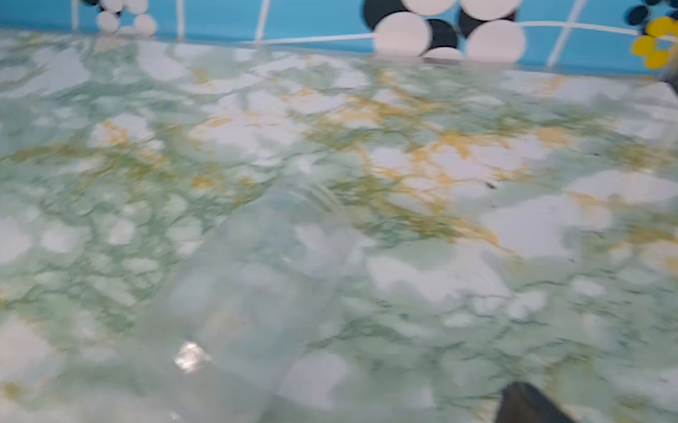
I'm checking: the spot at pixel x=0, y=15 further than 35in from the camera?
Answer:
no
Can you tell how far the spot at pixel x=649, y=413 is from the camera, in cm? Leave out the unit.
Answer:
37.7
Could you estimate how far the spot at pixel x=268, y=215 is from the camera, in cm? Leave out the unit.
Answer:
41.3
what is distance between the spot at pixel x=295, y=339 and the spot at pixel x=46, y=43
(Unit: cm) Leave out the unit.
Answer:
37.1
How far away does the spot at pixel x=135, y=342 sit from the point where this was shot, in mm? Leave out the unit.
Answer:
331
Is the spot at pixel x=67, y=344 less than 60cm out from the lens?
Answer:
yes
